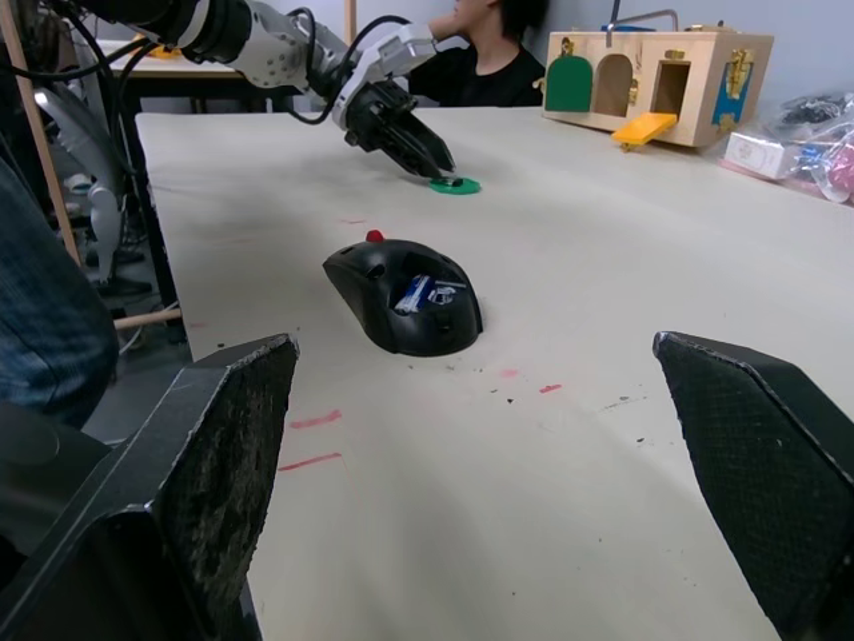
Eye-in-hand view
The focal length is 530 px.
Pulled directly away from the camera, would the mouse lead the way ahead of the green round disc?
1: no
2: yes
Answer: 1
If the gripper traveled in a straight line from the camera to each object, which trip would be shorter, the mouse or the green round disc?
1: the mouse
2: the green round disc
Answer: 1
